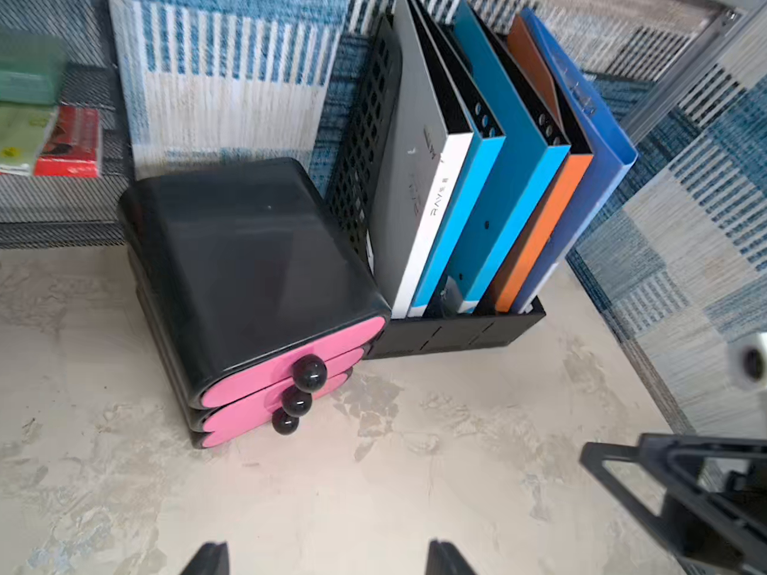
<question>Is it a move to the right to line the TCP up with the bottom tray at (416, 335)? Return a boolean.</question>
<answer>true</answer>
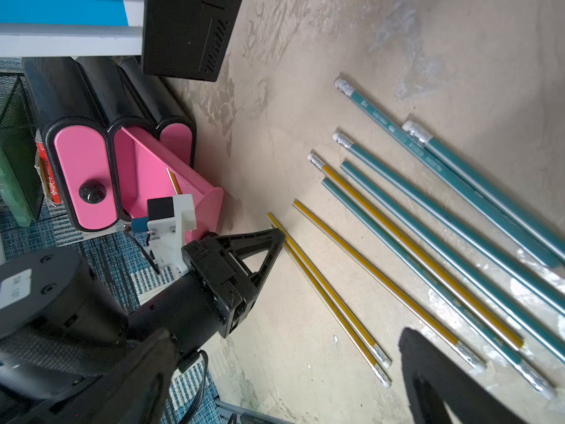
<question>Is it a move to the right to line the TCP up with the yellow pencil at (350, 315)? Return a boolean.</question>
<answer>true</answer>
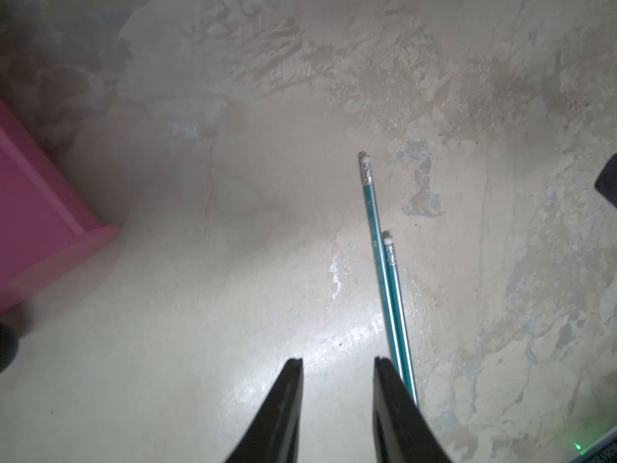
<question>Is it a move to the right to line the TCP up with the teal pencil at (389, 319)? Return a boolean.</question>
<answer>true</answer>
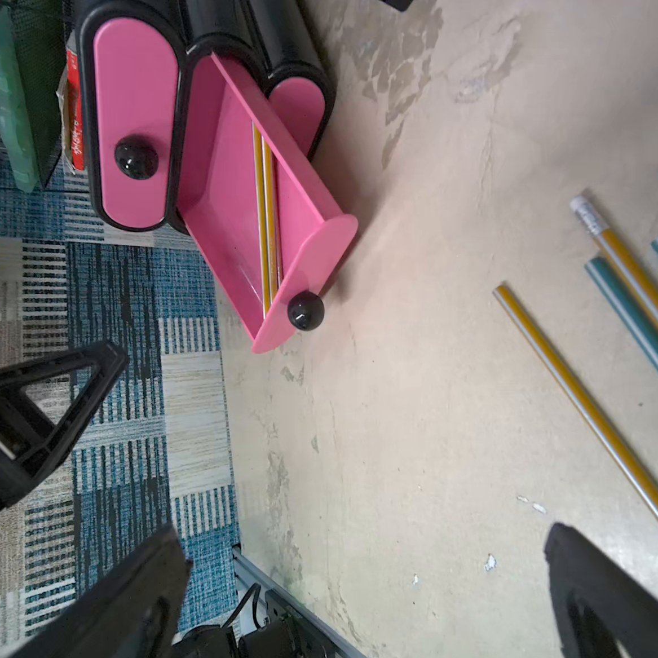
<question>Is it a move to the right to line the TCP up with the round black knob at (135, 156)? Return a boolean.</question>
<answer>false</answer>
